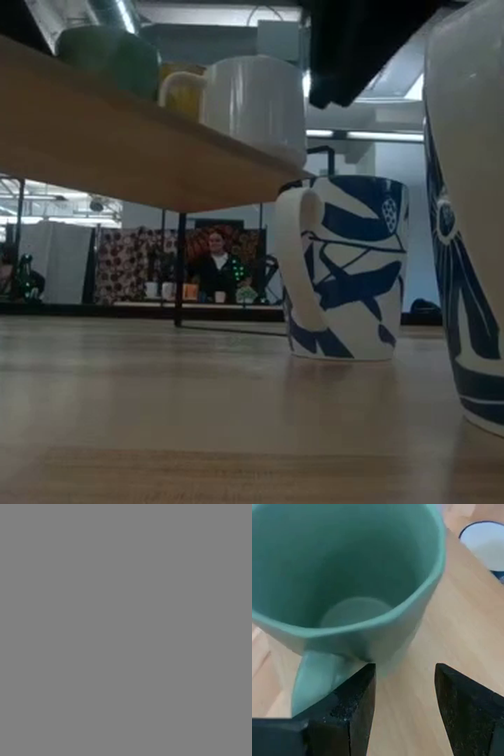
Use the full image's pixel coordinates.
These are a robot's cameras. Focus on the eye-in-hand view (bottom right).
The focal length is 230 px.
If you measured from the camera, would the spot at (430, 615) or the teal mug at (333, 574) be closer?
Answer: the teal mug at (333, 574)
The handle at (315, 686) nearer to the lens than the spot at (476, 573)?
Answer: yes
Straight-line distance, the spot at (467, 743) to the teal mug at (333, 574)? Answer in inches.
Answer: approx. 5.0in
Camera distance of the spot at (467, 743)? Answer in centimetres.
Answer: approx. 7.2cm
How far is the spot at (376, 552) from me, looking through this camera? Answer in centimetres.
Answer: approx. 14.1cm
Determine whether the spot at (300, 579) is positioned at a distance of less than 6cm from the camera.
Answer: no
